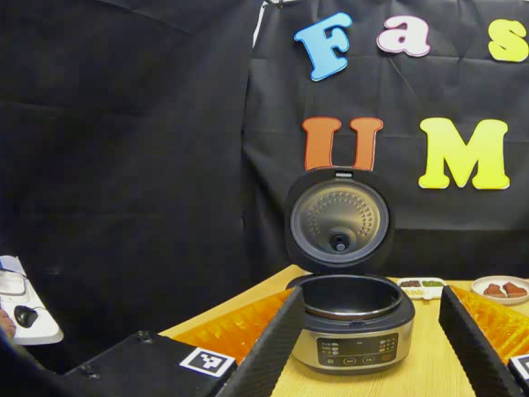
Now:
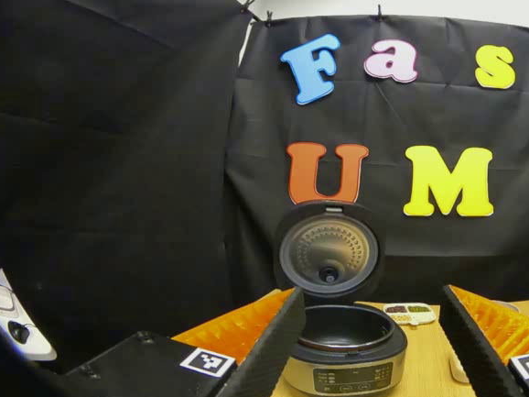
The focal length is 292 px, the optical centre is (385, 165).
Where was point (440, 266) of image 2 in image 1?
[455, 240]
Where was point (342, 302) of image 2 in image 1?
[352, 271]
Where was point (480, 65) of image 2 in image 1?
[493, 39]
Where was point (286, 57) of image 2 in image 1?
[299, 36]
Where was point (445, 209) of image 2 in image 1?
[460, 182]
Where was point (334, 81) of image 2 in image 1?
[347, 57]
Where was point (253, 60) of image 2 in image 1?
[267, 40]
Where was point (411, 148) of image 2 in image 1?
[426, 120]
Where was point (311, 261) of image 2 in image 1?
[322, 230]
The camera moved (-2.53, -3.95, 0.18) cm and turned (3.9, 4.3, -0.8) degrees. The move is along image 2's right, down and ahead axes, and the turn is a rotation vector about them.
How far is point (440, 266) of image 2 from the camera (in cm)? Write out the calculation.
Same point in image 1: (455, 240)
Lens distortion: too large to triangulate
Depth by eye ≈ 99.9 cm
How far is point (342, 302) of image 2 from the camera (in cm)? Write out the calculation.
Same point in image 1: (352, 271)
Lens distortion: too large to triangulate
Depth by eye ≈ 55.5 cm
